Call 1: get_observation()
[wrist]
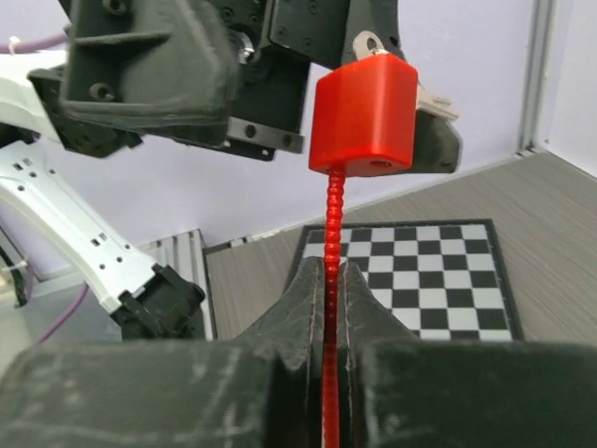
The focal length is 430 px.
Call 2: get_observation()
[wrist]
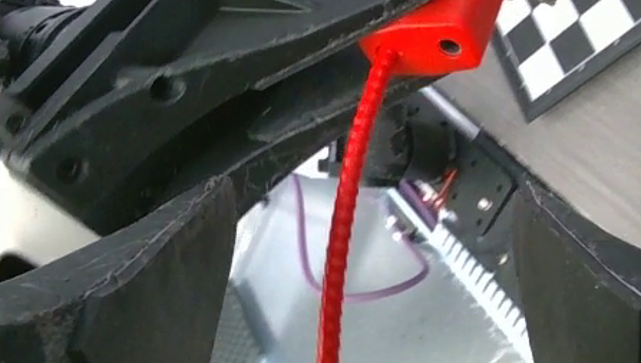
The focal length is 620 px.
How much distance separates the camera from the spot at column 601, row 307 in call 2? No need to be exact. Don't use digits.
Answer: Eighty-six millimetres
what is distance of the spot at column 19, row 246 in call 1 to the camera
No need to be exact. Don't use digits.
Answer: Seven hundred fifty-nine millimetres
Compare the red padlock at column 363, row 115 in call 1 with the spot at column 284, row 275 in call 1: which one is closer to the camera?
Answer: The red padlock at column 363, row 115 in call 1
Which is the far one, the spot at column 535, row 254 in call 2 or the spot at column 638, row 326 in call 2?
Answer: The spot at column 535, row 254 in call 2
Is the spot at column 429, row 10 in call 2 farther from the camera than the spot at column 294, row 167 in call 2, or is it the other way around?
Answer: The spot at column 294, row 167 in call 2
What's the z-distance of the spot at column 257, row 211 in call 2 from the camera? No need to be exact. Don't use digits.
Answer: Nine hundred thirty-six millimetres
